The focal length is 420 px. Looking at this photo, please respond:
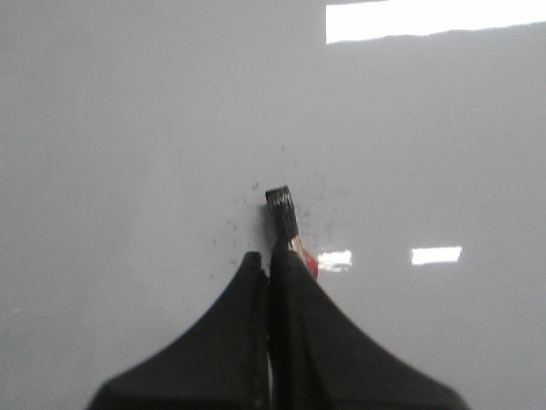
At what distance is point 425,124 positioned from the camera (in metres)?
0.379

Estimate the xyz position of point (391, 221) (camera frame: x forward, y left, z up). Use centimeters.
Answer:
(36.2, -10.1, -3.1)

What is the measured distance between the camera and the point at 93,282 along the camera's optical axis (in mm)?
363

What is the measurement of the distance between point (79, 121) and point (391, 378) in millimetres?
394

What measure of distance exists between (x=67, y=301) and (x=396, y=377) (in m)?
0.363

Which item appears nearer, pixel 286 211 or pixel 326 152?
pixel 286 211

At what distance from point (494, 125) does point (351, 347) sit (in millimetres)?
362

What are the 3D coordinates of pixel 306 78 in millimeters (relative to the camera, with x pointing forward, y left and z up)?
(392, -31, 101)

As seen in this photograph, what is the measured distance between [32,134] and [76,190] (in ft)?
0.233

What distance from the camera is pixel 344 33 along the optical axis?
1.307 feet

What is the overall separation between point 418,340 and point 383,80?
228 millimetres

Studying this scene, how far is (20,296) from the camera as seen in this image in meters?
0.365

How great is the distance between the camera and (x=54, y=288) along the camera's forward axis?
364mm

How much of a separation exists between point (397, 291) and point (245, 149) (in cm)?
17.9

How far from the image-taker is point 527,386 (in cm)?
32.9

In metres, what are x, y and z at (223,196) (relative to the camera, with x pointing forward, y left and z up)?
(0.372, 0.044, -0.010)

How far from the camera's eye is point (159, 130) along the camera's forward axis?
387 millimetres

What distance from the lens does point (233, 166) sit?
0.377 meters

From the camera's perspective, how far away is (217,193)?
1.223ft

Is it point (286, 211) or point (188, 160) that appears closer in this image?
point (286, 211)

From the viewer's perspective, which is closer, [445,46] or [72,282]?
[72,282]
